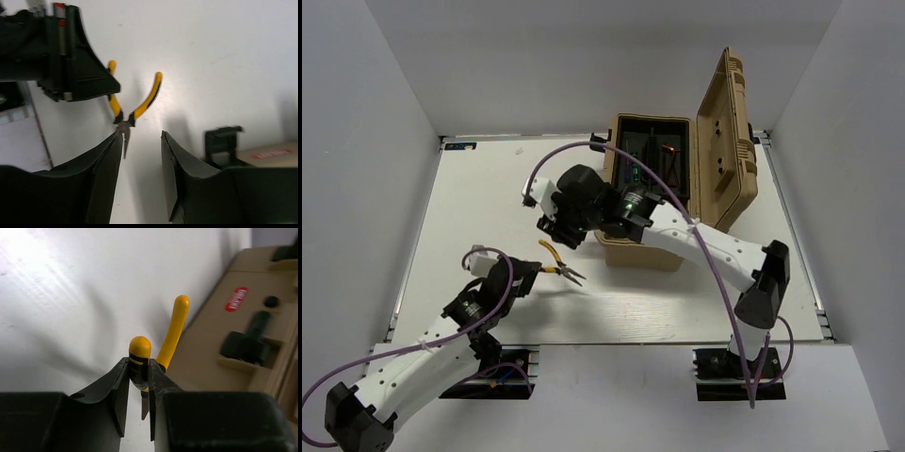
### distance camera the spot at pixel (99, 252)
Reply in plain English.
Its depth is about 19.4 centimeters.

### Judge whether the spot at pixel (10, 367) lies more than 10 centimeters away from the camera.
Yes

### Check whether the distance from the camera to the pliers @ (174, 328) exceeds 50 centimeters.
No

